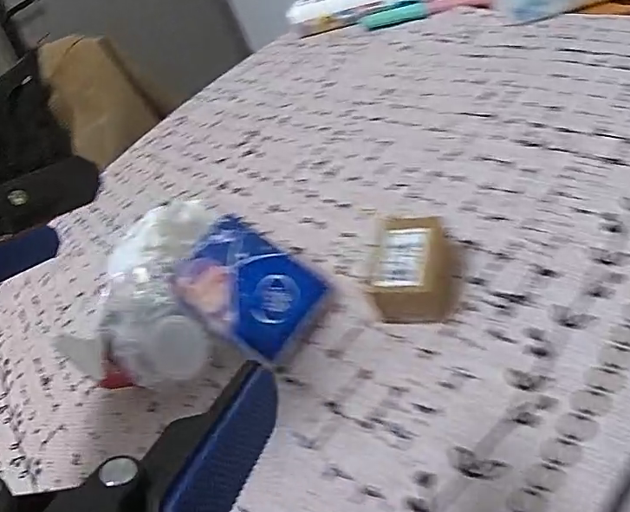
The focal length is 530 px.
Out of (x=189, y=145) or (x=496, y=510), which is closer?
(x=496, y=510)

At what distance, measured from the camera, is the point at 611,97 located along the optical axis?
305 millimetres

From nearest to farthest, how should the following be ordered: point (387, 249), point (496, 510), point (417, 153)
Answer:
point (496, 510)
point (387, 249)
point (417, 153)

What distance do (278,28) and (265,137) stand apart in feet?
4.695

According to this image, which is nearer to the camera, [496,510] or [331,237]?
[496,510]

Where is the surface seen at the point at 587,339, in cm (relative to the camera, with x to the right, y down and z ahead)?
(11.1, 3.7, 19.9)

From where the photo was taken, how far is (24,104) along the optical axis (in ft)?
2.652

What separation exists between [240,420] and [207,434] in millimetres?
10

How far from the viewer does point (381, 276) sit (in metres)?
0.242

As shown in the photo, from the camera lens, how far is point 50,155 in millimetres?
815

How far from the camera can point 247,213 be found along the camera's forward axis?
394 mm

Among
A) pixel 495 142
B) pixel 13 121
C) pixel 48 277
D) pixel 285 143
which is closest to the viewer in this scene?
pixel 495 142

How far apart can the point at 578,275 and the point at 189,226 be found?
252 millimetres

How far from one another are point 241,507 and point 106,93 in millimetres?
751

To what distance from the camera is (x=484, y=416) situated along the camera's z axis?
7.84 inches

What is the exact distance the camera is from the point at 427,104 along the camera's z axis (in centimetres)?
39.8

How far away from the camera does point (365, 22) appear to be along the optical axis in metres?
0.584

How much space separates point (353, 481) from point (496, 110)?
269 millimetres

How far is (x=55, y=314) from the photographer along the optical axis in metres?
0.431

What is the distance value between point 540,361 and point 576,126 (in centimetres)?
17.5

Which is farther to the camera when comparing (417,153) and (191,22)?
(191,22)

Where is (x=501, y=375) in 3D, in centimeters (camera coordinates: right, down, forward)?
(7.5, 5.1, 20.8)

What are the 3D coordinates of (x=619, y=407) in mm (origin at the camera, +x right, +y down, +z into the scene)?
(111, 60, 172)
